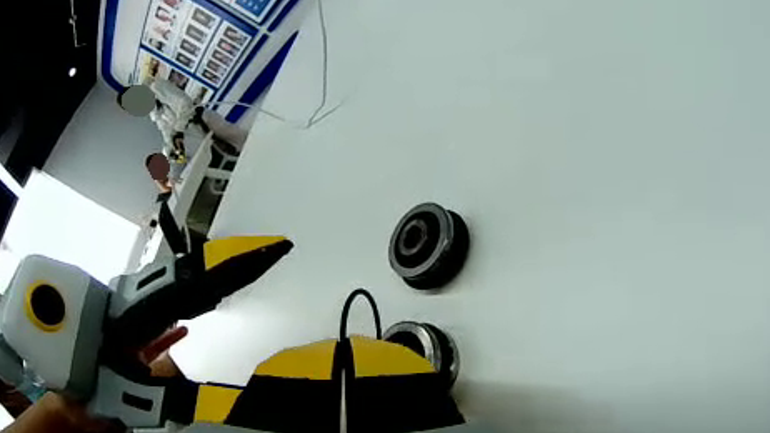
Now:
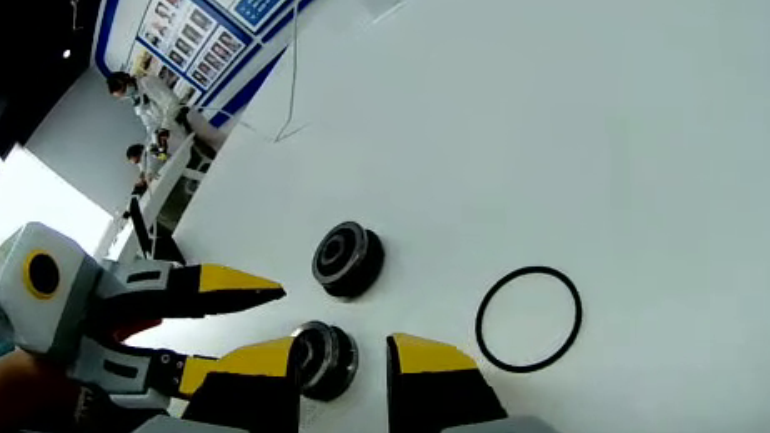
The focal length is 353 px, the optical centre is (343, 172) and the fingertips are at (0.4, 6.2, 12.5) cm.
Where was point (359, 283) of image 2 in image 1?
[447, 272]
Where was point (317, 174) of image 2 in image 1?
[367, 154]
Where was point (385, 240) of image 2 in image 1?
[468, 219]
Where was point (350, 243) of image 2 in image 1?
[434, 228]
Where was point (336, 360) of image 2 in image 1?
[440, 362]
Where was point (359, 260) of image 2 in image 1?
[448, 246]
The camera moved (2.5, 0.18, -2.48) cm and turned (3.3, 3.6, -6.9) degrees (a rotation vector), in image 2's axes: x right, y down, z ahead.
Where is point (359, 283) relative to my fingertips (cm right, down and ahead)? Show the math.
In image 1: (447, 272)
Lens distortion: too large to triangulate
Estimated depth ≈ 18.6 cm
Right of the camera ≈ 0.8 cm
Down from the camera ≈ 6.1 cm
Offset = (right, down, depth) - fingertips = (0.8, 6.1, 18.6) - (0.4, 6.2, 12.5) = (0.4, -0.1, 6.1) cm
Between the fingers? no
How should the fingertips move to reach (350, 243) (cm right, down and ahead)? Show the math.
In image 1: (434, 228)
Lens distortion: small
Without the rotation = (434, 228) rotated by (-3.3, -3.6, 6.9) degrees = (403, 257)
Parallax in x = 403 - 350 = 53 px
Pixels from centre = 403 - 343 = 60 px
Depth = (focal length · move right - pixels from centre · move ahead) / parallax = (353 · 2.5 - 60 · (-2.48)) / 53 = (882.5 - (-148.8)) / 53 = 1031.3 / 53 = 19.5 cm
Right of the camera = (x - centre x) · depth / focal length = (350 - 343) · 19.5 / 353 = 0.4 cm
Down from the camera = (y - centre y) · depth / focal length = (243 - 172) · 19.5 / 353 = 3.9 cm
Offset = (right, down, depth) - fingertips = (0.4, 3.9, 19.5) - (0.4, 6.2, 12.5) = (0.0, -2.3, 7.0) cm
Between the fingers? no
